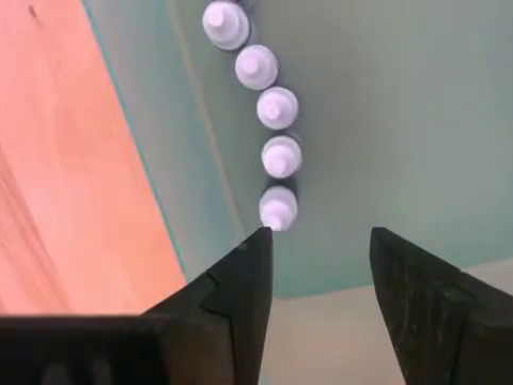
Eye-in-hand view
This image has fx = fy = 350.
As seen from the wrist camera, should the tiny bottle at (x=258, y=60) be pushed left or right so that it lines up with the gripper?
right
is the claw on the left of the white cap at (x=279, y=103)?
No.
